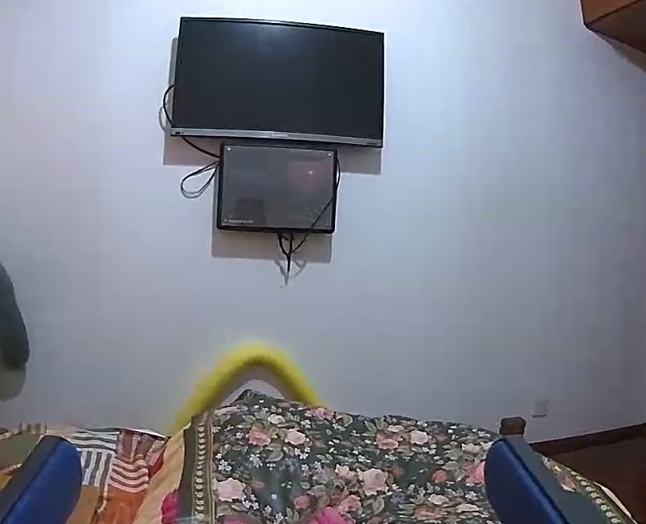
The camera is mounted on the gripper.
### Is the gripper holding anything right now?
No, it looks empty

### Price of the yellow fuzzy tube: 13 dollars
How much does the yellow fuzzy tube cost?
13 dollars

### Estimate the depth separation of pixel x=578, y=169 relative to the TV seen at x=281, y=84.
roughly 0.36 metres

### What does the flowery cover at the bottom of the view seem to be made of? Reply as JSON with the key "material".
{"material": "fabric"}

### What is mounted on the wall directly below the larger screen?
A smaller black-framed panel

